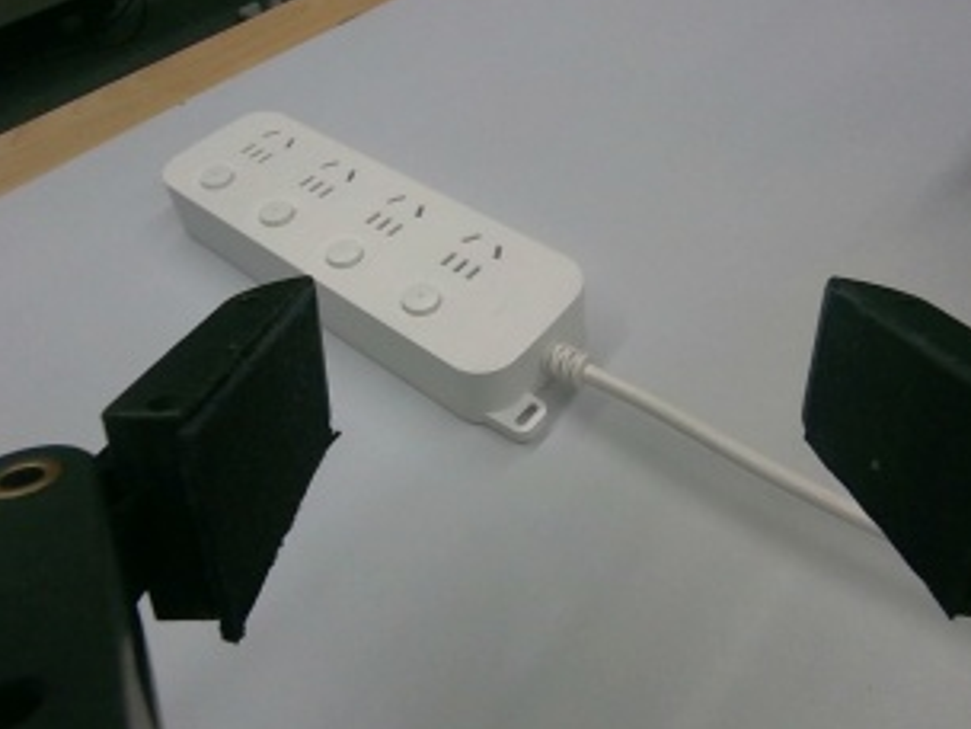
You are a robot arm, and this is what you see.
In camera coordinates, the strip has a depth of 0.27 meters.
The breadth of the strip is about 0.08 meters.
